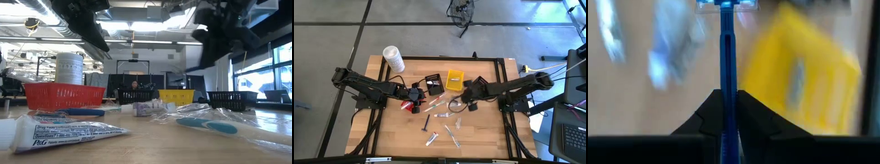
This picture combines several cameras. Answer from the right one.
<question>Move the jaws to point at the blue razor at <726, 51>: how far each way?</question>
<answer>left by 0.1 inches / up by 1.1 inches</answer>
